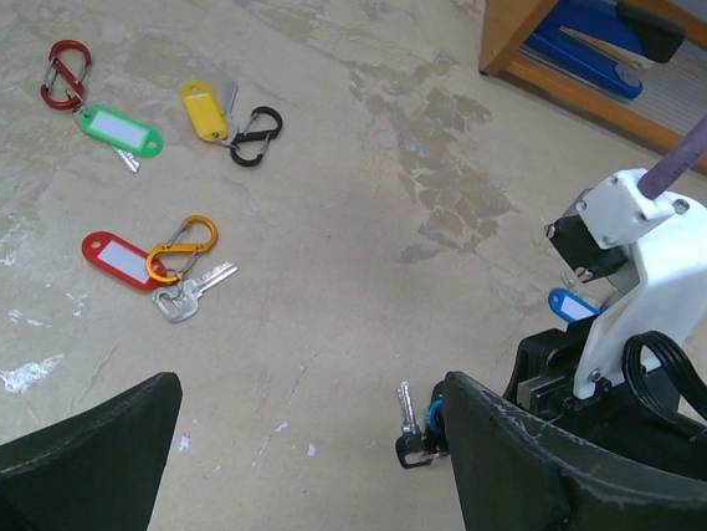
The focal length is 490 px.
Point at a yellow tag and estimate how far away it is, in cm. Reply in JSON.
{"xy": [204, 111], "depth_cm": 31.8}
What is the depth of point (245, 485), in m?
0.264
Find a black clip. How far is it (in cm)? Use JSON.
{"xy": [257, 136], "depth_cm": 32.5}
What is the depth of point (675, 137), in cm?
44.7
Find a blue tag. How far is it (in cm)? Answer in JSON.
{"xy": [573, 305], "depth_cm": 37.1}
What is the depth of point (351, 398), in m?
0.297
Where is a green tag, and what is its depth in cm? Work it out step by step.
Position in the image: (117, 131)
Endpoints: (79, 112), (160, 149)
Span in the image = √((160 - 79)² + (149 - 112)²) = 89 px
Actual span ≈ 5.1 cm
Depth = focal length × actual span / span in the image = 490 × 5.1 / 89 = 28.1 cm
